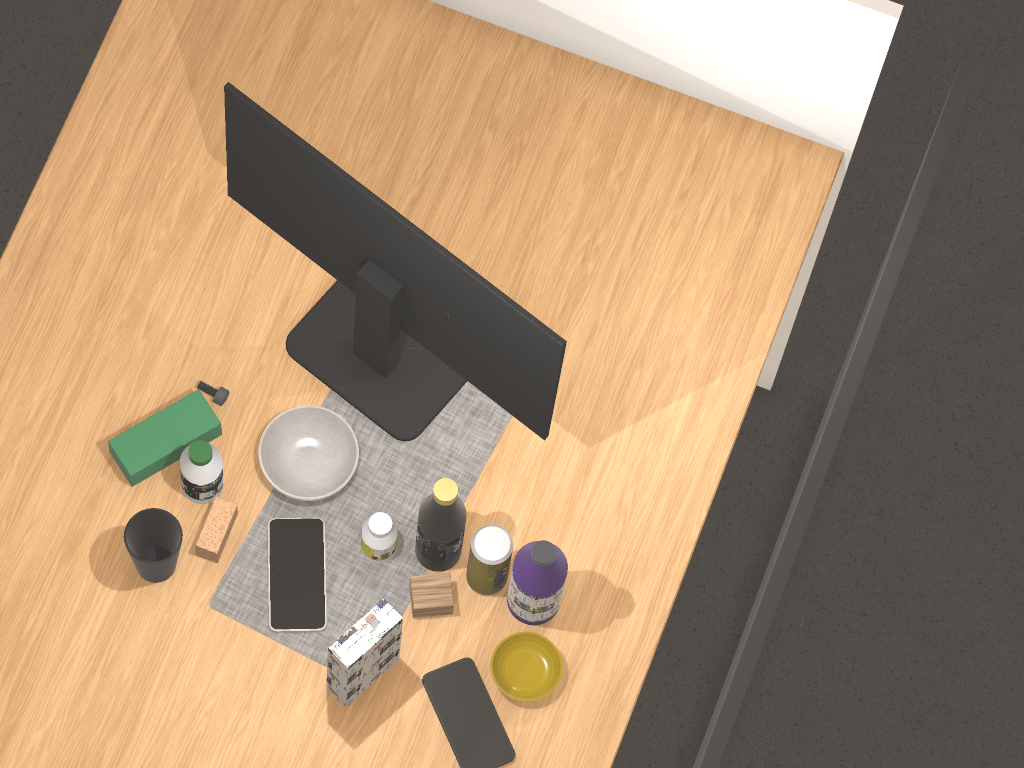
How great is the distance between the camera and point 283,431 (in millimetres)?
4738

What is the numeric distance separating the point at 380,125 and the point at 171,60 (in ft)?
0.972

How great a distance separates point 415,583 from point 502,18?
32.17 inches

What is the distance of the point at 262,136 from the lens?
14.690 ft

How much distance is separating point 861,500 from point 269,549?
4.386ft

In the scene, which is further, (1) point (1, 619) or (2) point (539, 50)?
(2) point (539, 50)

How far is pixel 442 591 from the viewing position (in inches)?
183.25

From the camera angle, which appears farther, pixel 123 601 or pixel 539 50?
pixel 539 50

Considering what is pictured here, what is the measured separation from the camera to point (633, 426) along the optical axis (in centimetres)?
479.3

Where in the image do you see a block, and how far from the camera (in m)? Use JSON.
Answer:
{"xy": [164, 437], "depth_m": 4.703}

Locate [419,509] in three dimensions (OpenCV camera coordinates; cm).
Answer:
(-11.6, 15.7, 458.6)

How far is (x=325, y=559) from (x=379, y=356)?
10.68 inches

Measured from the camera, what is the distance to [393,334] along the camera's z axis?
4.663m

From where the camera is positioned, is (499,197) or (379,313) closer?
(379,313)

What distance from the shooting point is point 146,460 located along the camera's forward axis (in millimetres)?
4691

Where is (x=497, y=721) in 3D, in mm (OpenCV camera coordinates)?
(-18, 426, 4630)

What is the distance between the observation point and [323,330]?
4.804m

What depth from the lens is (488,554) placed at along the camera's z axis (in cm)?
457.6
